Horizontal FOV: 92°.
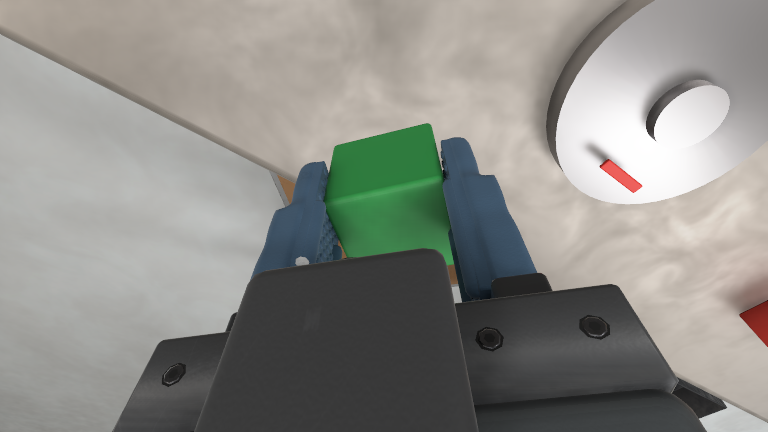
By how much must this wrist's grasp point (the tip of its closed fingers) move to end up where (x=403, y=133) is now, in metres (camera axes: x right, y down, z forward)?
(0.007, -0.020, 0.003)

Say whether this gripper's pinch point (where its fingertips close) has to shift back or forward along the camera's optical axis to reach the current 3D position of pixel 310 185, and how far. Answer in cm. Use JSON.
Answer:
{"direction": "back", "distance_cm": 1.9}

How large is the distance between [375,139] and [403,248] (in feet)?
0.163

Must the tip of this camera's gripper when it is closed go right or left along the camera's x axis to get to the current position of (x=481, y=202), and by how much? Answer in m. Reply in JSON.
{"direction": "right", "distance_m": 0.027}

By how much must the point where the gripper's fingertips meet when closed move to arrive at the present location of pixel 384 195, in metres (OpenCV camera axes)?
(-0.001, 0.008, -0.024)

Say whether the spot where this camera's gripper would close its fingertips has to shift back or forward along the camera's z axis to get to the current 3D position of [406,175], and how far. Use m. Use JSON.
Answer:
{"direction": "back", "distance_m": 0.022}

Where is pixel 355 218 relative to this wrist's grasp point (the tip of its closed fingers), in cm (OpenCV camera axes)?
(-1.2, 1.7, -1.8)

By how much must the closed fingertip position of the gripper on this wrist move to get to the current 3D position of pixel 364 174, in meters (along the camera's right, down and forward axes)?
(-0.009, 0.000, -0.014)

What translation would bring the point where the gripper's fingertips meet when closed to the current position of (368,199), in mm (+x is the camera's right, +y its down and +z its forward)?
(-7, 10, -23)

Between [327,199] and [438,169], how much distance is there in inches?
1.63

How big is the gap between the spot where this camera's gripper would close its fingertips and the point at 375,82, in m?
0.130

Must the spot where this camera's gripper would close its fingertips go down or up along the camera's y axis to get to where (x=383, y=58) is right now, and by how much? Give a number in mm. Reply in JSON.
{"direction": "up", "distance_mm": 90}

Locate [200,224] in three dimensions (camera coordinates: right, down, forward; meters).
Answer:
(-0.688, 0.032, 1.405)

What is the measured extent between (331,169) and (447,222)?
5.2 cm

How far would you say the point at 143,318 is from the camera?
176.1cm

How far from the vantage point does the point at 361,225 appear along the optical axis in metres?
0.142

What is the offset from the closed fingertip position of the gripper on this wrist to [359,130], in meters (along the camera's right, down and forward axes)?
(-0.020, -0.049, 0.126)

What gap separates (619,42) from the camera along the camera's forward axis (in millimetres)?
227

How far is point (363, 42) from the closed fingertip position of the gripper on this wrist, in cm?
13.2

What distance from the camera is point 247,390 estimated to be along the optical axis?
0.143 ft
